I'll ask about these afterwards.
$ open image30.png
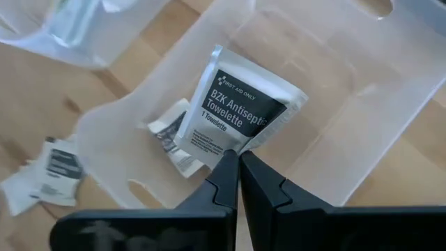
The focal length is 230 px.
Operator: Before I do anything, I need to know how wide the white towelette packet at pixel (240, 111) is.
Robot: 4.2 cm
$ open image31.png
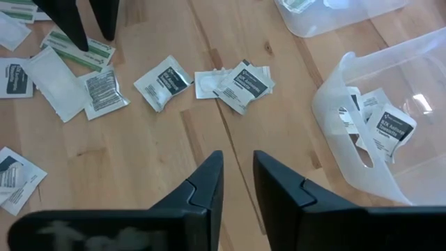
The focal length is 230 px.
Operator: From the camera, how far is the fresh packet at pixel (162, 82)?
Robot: 26.7 cm
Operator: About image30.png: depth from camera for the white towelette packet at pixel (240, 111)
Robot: 10.5 cm
